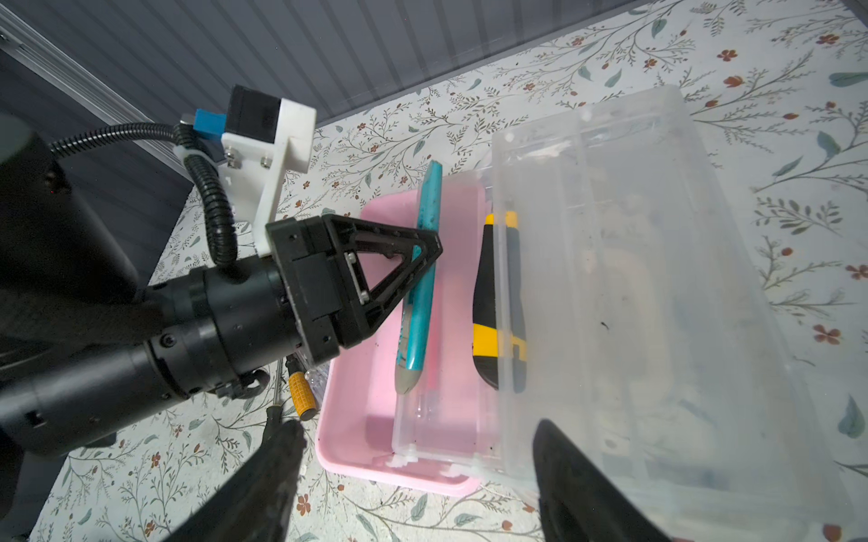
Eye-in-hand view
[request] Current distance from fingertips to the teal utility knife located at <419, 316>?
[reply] 12.0 cm.
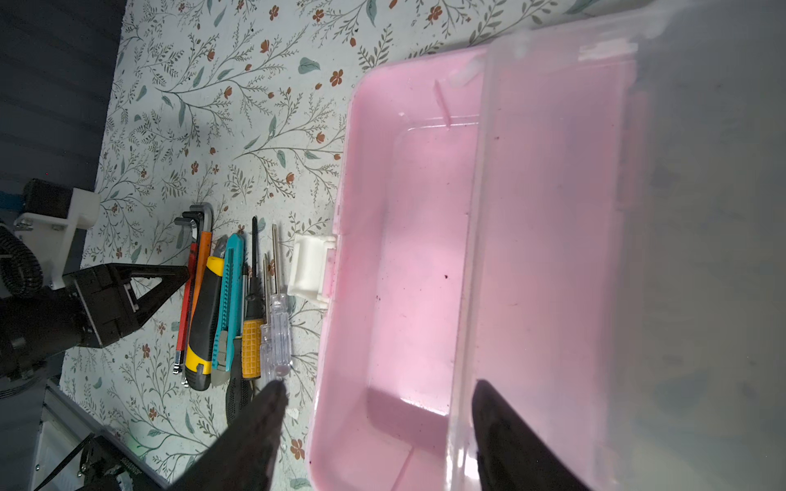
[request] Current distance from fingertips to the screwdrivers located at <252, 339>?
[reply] 23.2 cm.
